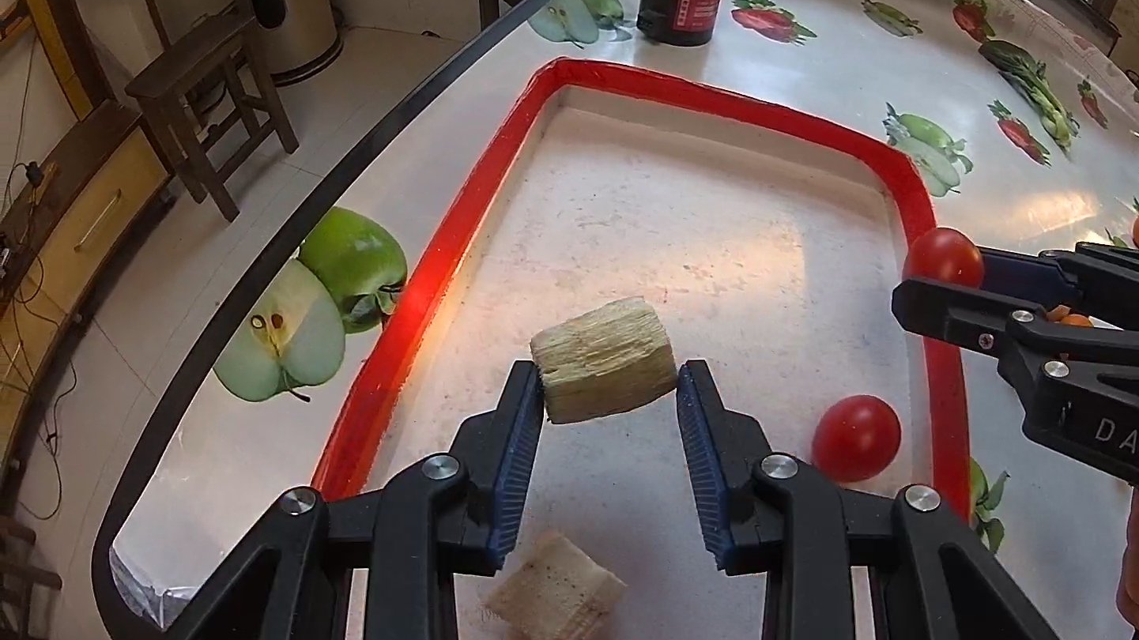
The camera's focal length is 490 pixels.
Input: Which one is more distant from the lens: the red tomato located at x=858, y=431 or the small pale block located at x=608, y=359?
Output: It would be the red tomato.
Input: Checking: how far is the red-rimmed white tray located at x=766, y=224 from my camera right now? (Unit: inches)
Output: 8.7 in.
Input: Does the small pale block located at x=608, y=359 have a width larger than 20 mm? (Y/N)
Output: Y.
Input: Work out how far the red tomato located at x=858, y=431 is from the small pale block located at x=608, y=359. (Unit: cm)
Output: Roughly 9.1 cm.
